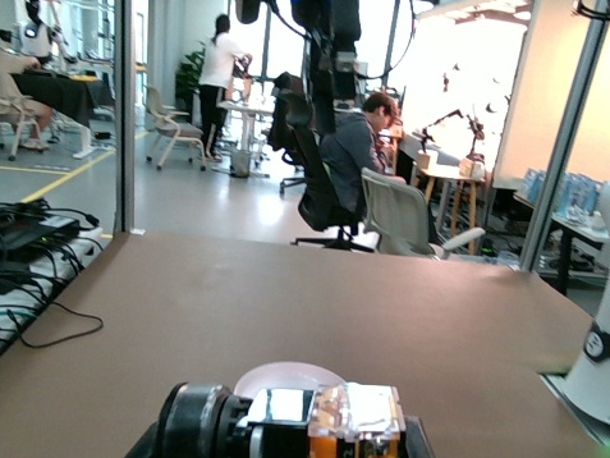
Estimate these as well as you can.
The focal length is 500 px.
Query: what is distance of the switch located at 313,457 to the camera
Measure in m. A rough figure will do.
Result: 0.13 m from the camera.
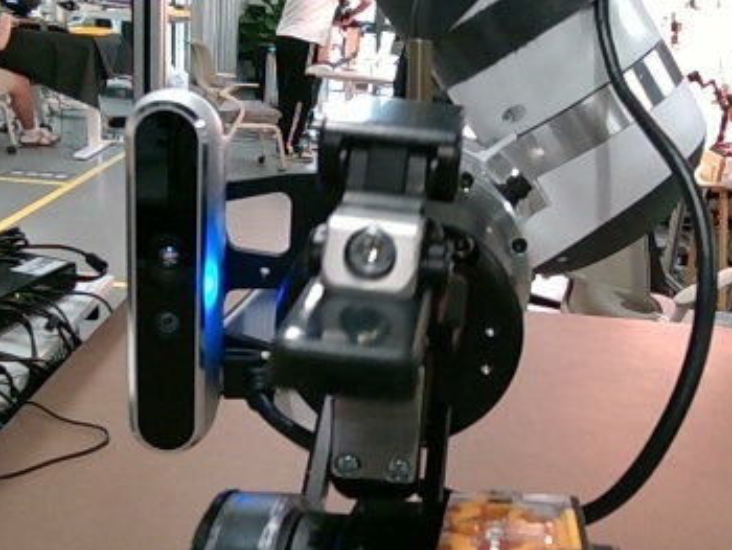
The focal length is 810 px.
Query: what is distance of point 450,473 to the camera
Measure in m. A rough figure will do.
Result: 0.93 m from the camera.
